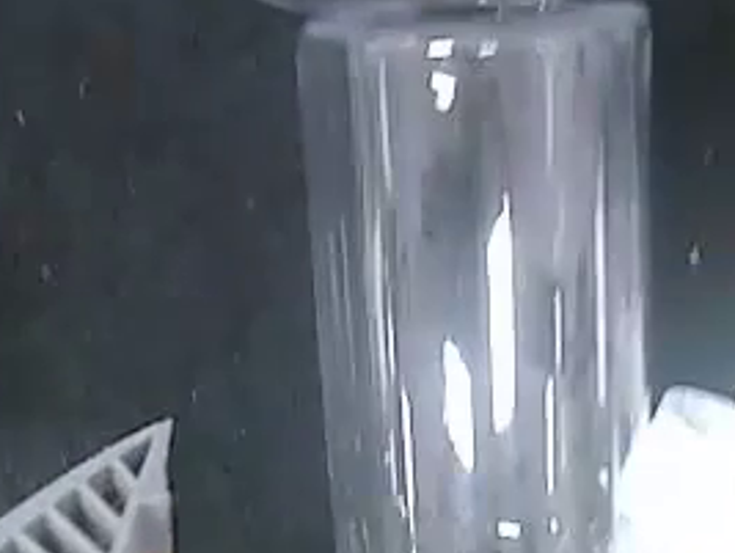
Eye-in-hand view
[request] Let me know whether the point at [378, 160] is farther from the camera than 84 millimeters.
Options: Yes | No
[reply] Yes
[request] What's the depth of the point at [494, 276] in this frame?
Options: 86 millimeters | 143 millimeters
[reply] 143 millimeters
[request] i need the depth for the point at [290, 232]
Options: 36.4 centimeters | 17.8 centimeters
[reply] 17.8 centimeters
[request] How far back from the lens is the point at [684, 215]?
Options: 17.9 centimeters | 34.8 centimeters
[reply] 17.9 centimeters
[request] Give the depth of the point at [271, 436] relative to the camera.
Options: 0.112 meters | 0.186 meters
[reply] 0.186 meters
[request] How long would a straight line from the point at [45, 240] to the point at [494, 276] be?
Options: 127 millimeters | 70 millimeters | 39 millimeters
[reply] 70 millimeters
